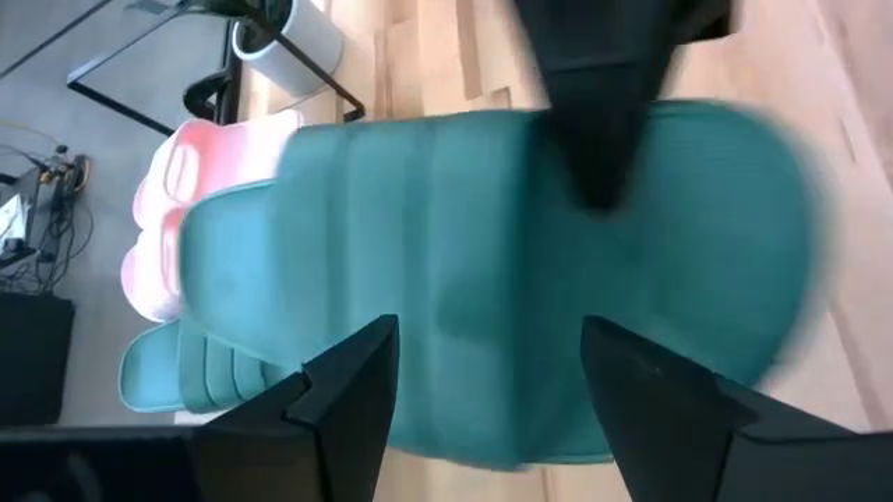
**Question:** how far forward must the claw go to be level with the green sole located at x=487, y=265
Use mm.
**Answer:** 8 mm

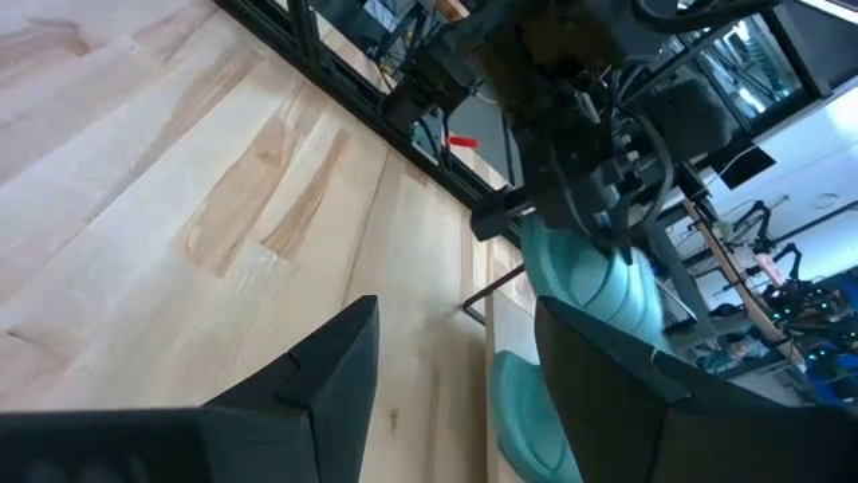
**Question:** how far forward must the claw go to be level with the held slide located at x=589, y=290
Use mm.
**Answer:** 196 mm

